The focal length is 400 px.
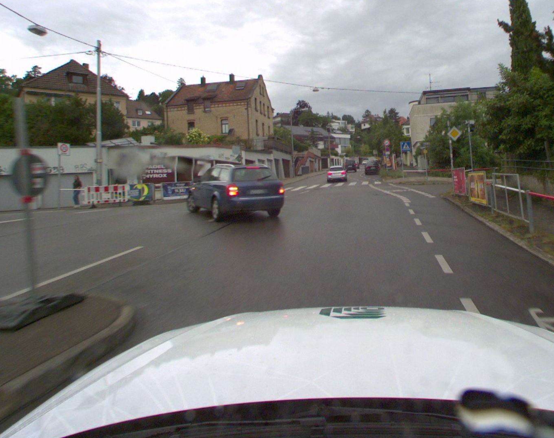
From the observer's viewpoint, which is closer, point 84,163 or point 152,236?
point 152,236

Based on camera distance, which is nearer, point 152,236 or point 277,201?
point 152,236

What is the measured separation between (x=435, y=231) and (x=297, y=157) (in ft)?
183

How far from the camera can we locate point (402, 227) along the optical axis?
863cm

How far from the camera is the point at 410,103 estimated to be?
5009 centimetres

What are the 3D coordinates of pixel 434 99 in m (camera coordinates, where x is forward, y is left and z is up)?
(43.86, -19.03, 13.94)

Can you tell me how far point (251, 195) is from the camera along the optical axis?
9.82 meters

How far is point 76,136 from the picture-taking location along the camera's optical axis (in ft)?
96.2

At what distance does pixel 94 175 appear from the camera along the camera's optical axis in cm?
2567

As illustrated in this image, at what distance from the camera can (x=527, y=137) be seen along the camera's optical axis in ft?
35.3

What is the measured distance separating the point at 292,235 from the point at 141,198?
49.9 ft

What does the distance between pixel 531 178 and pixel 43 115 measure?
3153cm

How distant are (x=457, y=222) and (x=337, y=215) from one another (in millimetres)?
3295

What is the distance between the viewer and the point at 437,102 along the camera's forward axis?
43788 millimetres

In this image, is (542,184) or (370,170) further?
(370,170)

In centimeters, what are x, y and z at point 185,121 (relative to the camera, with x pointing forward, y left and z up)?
(5455, 1174, 1285)

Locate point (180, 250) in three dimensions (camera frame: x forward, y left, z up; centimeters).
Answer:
(747, 160, -49)

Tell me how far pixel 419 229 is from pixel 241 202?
4.16 metres

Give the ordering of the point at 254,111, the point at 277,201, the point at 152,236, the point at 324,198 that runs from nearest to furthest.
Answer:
the point at 152,236 → the point at 277,201 → the point at 324,198 → the point at 254,111

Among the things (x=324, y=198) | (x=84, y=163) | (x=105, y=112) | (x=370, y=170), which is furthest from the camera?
(x=370, y=170)

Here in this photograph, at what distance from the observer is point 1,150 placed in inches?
975

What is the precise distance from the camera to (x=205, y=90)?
5691cm

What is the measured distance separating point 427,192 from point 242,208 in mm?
10486
